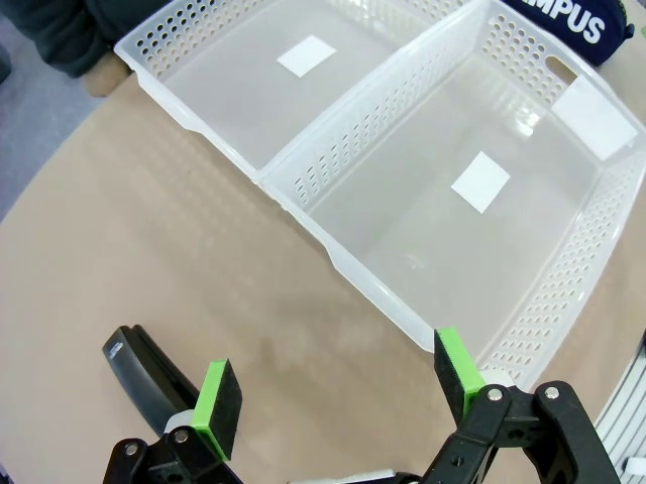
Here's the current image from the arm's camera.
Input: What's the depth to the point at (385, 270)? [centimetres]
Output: 29.9 cm
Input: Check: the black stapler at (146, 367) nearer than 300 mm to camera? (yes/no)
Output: Yes
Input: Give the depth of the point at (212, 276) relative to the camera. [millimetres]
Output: 290 mm
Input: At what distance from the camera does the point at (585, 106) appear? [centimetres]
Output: 26.5 cm
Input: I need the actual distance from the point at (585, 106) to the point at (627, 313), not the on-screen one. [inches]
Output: 8.6 in
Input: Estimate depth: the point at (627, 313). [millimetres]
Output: 284 mm
